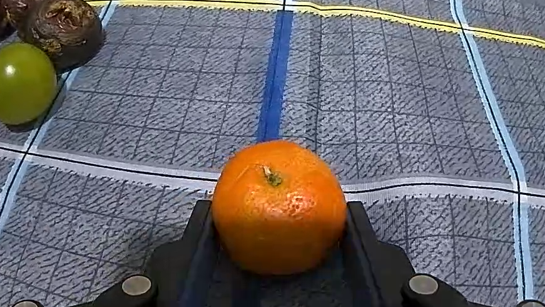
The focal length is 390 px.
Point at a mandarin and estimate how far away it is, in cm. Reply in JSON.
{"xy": [280, 207], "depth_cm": 9.9}
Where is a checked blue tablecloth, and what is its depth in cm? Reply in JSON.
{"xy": [407, 77], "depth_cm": 17.2}
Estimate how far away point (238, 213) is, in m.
0.101
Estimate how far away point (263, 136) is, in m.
0.150
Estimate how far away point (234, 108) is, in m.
0.159
